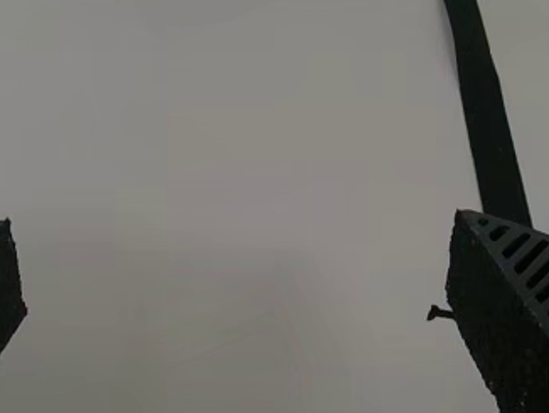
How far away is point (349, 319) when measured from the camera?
1.010 ft

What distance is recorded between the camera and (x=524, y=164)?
1.208 feet

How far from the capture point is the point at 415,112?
0.395 meters

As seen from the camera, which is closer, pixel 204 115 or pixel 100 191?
pixel 100 191

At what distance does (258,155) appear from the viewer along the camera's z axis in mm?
373

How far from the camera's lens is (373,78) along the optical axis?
0.414 meters

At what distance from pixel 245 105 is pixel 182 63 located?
5.6 cm

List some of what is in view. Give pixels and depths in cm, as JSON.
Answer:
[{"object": "black strip", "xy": [477, 81], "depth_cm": 41.2}]

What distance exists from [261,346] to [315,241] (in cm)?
6.5

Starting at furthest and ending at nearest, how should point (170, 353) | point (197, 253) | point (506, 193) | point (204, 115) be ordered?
point (204, 115)
point (506, 193)
point (197, 253)
point (170, 353)

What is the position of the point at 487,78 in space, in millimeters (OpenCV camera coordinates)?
(132, -79, 414)

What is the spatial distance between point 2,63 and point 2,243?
1.137ft

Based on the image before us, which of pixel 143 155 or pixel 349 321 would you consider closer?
pixel 349 321

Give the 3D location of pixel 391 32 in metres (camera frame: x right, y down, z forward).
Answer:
(0.077, -0.114, 0.443)

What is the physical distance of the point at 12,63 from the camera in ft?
1.388

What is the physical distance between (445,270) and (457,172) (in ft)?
0.216

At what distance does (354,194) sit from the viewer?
14.00 inches

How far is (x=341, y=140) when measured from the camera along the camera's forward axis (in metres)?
0.380
